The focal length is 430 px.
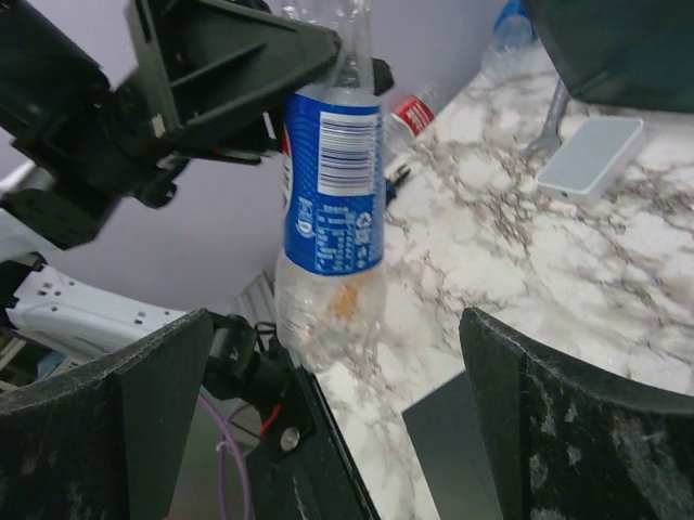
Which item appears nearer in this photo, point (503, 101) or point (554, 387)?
point (554, 387)

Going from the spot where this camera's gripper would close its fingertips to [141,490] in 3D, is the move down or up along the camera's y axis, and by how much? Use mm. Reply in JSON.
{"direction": "down", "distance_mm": 35}

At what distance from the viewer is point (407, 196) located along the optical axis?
66.3 cm

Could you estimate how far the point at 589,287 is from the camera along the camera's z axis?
38.9 cm

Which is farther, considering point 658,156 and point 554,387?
point 658,156

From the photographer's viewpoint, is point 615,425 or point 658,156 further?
point 658,156

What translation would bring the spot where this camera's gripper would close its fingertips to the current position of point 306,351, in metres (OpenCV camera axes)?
(-0.016, 0.024, 0.060)

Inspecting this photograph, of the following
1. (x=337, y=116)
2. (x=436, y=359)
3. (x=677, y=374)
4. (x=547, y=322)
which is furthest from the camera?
(x=436, y=359)

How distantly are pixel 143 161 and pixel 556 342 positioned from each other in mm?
359

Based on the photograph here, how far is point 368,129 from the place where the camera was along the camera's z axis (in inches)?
6.85

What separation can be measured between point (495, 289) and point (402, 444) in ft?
0.61

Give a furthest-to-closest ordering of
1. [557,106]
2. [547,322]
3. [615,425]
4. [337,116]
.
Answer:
[557,106], [547,322], [337,116], [615,425]

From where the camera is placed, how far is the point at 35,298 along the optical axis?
448mm

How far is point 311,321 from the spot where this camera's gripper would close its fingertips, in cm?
5.6

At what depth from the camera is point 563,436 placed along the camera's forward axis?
0.251 ft

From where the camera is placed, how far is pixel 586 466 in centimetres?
6.9

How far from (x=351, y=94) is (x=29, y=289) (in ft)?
1.49

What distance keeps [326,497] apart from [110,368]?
0.41m

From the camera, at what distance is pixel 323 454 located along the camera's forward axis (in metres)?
0.47

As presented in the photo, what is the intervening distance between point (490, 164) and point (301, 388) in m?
0.39

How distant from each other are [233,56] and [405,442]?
372 millimetres

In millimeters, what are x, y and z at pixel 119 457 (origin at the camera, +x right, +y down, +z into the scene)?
(-50, 42, 92)

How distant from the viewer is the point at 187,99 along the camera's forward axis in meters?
0.19

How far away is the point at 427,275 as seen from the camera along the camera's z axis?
1.753 ft

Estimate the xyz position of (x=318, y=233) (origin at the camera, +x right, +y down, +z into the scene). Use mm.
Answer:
(-14, -13, 186)

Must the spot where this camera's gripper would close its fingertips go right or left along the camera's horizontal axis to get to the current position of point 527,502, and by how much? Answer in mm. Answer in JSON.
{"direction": "right", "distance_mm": 45}

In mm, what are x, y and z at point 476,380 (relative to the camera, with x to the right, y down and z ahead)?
(39, 36, 131)
